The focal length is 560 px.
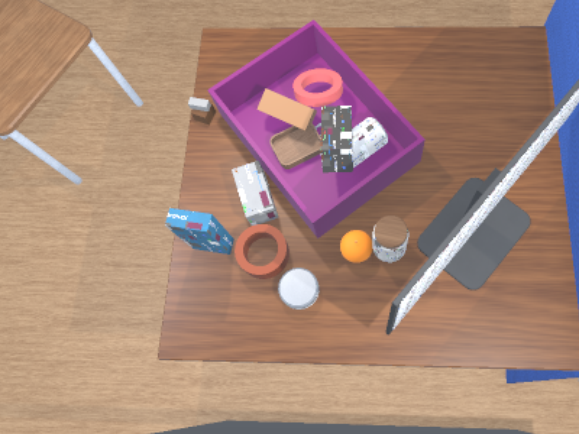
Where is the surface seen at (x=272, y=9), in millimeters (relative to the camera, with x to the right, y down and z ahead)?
(-70, -873, 2328)

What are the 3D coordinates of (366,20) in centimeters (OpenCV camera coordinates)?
(31.8, -80.9, 225.1)

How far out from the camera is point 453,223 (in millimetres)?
1215

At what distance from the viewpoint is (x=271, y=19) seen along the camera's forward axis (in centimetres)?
231.4

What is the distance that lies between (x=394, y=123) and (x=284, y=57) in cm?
31.6

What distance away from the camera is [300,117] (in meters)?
1.273

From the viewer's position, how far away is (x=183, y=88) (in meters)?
2.267

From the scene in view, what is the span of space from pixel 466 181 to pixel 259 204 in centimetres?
46.9

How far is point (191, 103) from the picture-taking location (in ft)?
4.391

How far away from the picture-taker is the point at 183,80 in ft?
7.478

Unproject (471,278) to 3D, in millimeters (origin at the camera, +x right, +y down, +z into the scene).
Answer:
(388, 132, 1175)

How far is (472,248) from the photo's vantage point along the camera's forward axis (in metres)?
1.193

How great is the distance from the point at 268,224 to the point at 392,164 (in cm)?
30.1

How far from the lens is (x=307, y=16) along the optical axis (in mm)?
2295

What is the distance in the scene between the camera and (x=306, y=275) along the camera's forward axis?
3.946 ft
